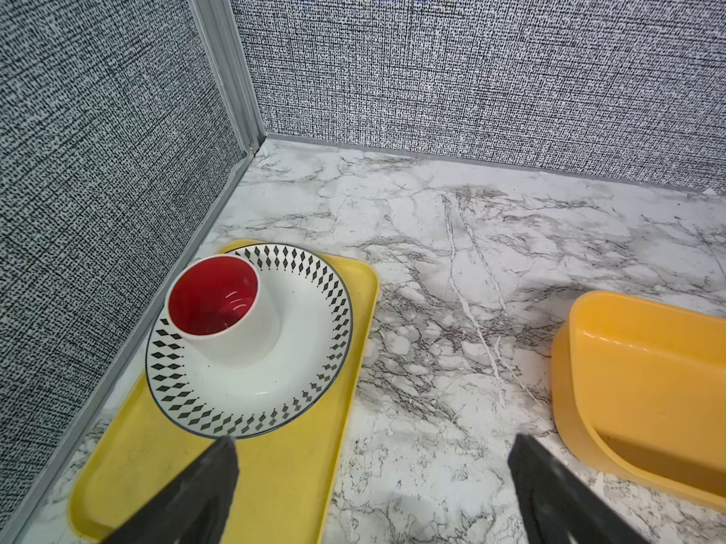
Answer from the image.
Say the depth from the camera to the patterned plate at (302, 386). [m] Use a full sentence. In this image, the depth of the patterned plate at (302, 386) is roughly 0.298 m.
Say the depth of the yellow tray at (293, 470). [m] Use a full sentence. In this image, the depth of the yellow tray at (293, 470) is roughly 0.271 m.
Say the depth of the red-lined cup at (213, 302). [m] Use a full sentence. In this image, the depth of the red-lined cup at (213, 302) is roughly 0.309 m.
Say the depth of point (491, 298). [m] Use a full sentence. In this image, the depth of point (491, 298) is roughly 0.370 m.
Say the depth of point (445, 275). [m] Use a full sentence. In this image, the depth of point (445, 275) is roughly 0.387 m.
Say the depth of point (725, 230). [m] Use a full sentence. In this image, the depth of point (725, 230) is roughly 0.433 m.
